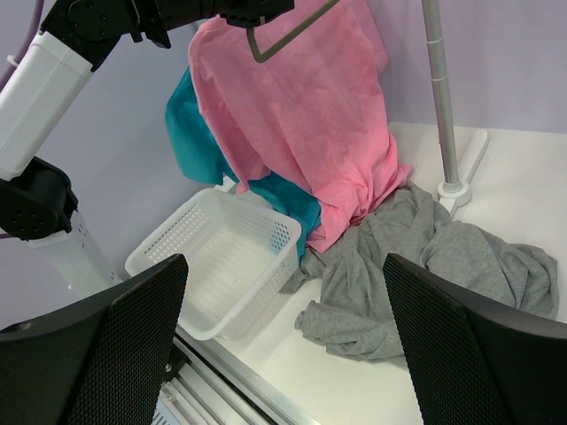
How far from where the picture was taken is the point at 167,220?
797 mm

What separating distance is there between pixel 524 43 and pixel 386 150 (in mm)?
297

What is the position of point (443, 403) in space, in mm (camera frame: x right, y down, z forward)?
(43, 51, 94)

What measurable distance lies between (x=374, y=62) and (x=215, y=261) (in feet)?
1.781

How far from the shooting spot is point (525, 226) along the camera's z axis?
0.574 m

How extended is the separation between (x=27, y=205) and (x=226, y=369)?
39.2 cm

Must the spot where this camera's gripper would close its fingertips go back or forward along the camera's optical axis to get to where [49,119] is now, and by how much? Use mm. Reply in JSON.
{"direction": "forward", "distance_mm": 231}

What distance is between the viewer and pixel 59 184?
0.464 meters

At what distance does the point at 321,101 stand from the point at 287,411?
55.9 cm

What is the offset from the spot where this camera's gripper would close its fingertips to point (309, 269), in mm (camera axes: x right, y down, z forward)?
(44, 81, 505)

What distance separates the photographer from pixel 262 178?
81.3 cm

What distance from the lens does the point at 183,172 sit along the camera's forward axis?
0.713 m

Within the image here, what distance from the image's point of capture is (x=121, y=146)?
2.767 ft

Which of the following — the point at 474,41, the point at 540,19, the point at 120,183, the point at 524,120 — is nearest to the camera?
the point at 540,19

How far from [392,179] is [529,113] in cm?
30.6

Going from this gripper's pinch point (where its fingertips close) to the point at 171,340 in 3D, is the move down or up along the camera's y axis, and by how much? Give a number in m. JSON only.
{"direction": "down", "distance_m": 0.027}

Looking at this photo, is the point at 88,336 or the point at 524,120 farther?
the point at 524,120

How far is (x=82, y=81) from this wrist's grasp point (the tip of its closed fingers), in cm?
35.4

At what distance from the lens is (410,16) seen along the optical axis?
700 mm

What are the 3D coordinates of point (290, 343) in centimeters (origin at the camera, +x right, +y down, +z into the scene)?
(0.5, 21.5, 58.4)

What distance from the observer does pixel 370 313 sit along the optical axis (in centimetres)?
56.4

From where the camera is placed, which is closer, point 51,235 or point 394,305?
point 394,305

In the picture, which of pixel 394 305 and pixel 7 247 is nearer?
pixel 394 305

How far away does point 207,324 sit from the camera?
672mm

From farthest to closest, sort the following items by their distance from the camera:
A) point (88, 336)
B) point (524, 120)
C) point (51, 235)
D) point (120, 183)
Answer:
1. point (120, 183)
2. point (524, 120)
3. point (51, 235)
4. point (88, 336)

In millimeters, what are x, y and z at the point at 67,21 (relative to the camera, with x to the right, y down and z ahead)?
(-213, -189, 333)

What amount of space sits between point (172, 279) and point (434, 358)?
93 millimetres
